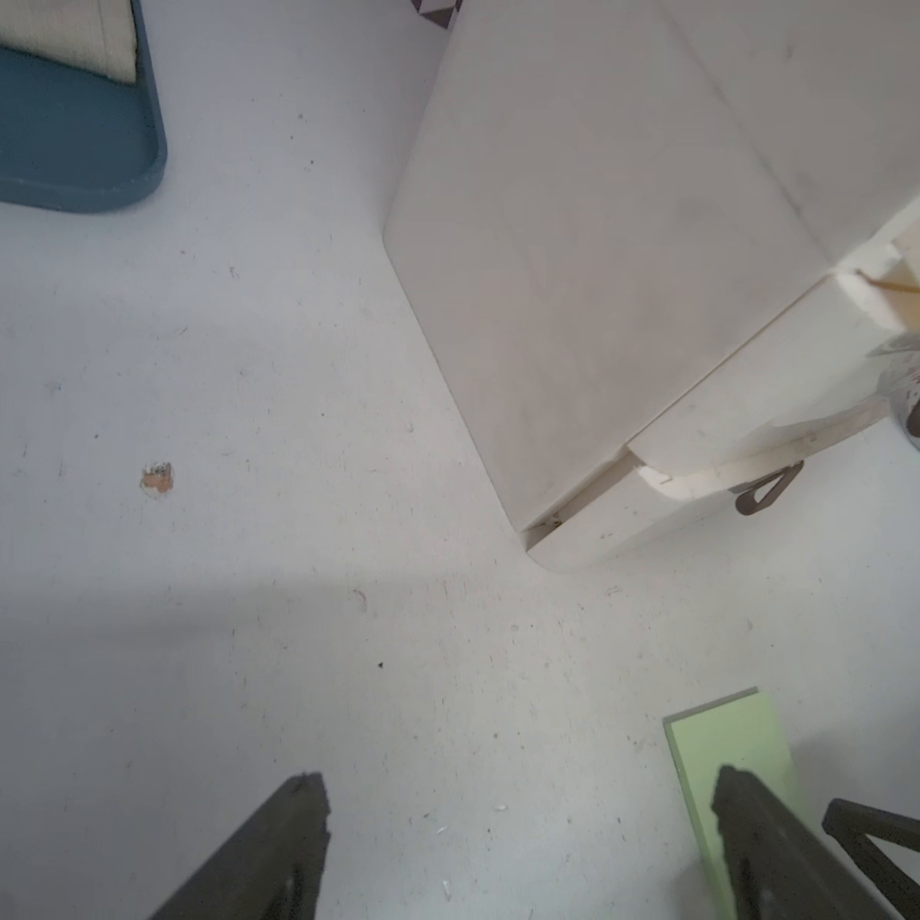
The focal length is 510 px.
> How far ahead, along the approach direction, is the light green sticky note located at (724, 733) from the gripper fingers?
11.4 centimetres
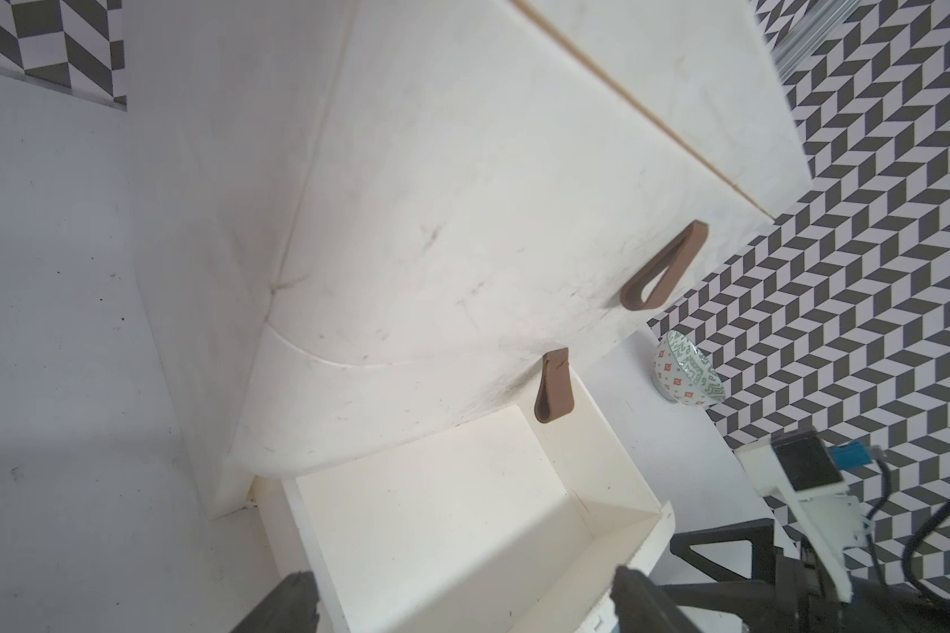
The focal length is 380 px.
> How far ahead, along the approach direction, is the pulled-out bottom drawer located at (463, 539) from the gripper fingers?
12.2 centimetres
